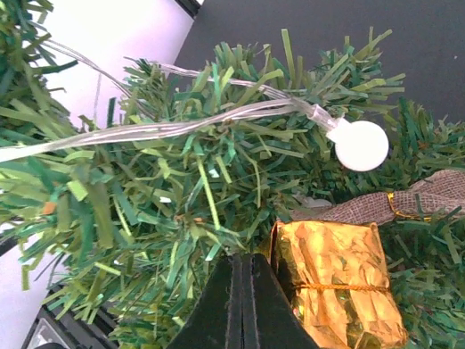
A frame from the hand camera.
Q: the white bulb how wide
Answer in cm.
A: about 1.5 centimeters
